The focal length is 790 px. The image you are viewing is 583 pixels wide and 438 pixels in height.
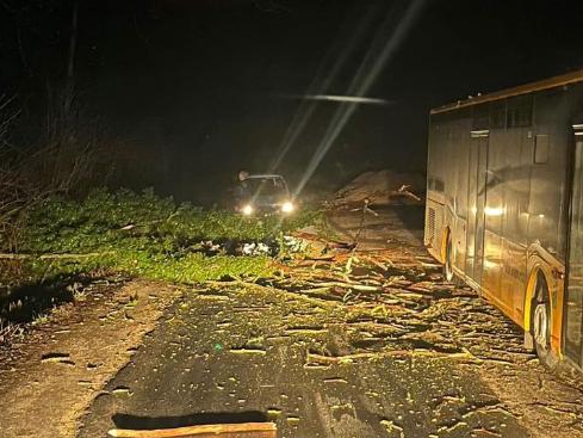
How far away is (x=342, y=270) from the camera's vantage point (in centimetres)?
1461

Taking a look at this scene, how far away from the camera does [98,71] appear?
2798 cm

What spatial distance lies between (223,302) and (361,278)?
9.80 feet

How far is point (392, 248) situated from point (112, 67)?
59.8 feet

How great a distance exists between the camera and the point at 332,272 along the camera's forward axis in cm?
1439

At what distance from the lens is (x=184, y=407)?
7203mm

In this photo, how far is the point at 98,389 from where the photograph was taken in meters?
7.70

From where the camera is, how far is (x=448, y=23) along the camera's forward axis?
39.4m

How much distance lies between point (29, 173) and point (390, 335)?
999 cm

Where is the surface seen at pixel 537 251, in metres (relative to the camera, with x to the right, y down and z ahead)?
(2.67, 0.35, 8.75)

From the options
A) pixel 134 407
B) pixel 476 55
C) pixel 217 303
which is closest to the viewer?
pixel 134 407

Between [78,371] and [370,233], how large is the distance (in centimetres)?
1341

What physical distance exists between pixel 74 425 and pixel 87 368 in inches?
70.5

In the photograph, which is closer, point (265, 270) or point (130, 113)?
point (265, 270)

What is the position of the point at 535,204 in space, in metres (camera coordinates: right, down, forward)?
(2.69, -0.16, 8.84)

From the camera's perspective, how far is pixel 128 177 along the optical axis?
29.2m

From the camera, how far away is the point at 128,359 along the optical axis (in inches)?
347

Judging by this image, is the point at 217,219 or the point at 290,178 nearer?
the point at 217,219

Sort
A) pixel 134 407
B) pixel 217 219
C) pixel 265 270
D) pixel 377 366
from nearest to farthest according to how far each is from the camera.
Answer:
pixel 134 407 < pixel 377 366 < pixel 265 270 < pixel 217 219

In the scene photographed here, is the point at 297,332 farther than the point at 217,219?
No

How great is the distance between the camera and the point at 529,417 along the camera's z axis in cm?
727

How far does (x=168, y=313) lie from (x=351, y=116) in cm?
4256

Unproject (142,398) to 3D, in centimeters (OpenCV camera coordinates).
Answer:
(-142, 171, 746)
